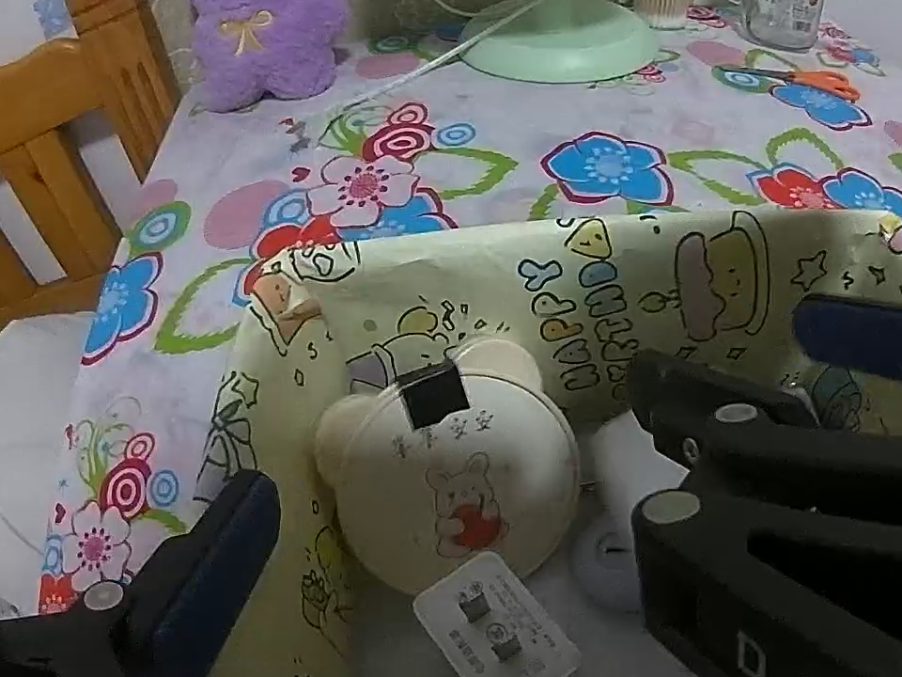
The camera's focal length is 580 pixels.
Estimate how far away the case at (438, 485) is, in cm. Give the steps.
Actual size ≈ 7.1 cm
Opposite edges: (343, 532), (569, 423)
Apparent size = √((569 - 343)² + (532 - 423)²) = 251 px
Depth = focal length × actual size / apparent size = 580 × 7.1 / 251 = 16.4 cm
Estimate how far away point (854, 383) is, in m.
0.166
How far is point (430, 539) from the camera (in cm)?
15.5
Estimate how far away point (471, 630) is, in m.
0.125
